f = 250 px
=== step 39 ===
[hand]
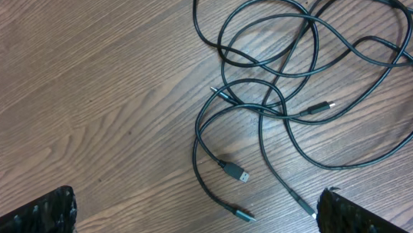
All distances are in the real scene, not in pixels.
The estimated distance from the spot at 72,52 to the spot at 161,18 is 14.7 centimetres.
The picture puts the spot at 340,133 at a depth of 32.5 centimetres.
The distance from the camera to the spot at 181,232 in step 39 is 34.7 centimetres.
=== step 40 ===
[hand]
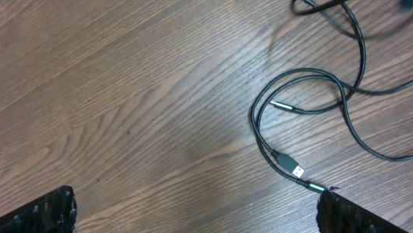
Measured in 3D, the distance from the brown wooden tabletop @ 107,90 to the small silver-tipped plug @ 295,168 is 28.4 centimetres.
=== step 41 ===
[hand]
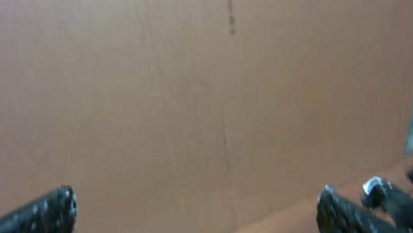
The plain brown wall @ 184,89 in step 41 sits 55.4 centimetres from the camera.
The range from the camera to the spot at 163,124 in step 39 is 35.4 centimetres.
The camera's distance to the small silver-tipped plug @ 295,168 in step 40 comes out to 32.7 centimetres.
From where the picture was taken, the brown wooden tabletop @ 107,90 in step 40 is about 36.3 centimetres away.
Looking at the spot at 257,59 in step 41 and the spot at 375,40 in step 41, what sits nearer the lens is the spot at 257,59 in step 41.
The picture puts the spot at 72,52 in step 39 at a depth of 37.4 centimetres.
